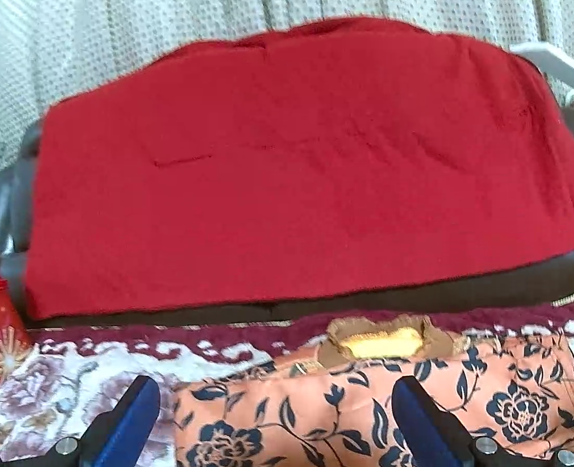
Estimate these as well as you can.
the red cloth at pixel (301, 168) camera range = 20.1 in.
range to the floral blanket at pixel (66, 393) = 12.1 in.
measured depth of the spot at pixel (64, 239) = 20.6 in.
